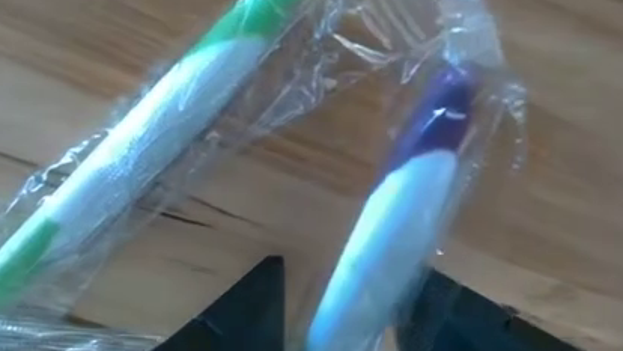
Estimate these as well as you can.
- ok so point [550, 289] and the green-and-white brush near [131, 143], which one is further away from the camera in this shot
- Point [550, 289] is farther.
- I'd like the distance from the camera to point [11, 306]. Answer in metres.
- Its depth is about 0.100 metres.
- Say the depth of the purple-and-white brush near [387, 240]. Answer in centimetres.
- Approximately 9.0 centimetres.
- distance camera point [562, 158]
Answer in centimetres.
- It's roughly 9.6 centimetres from the lens.
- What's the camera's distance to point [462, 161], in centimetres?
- 9.5 centimetres or so.
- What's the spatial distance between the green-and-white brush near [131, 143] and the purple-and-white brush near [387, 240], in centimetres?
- 5.0 centimetres
